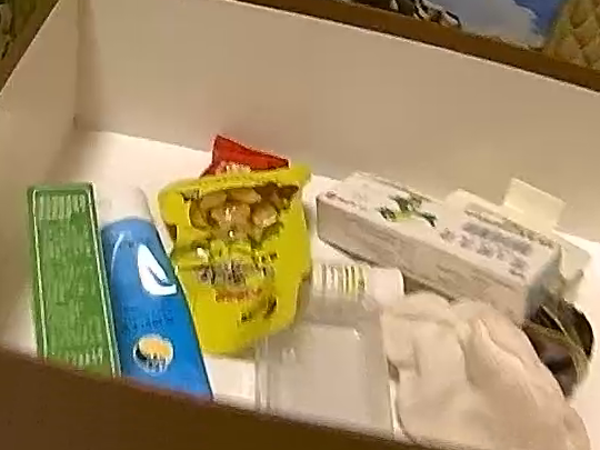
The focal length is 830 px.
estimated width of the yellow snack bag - 64 mm
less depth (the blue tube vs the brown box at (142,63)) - the blue tube
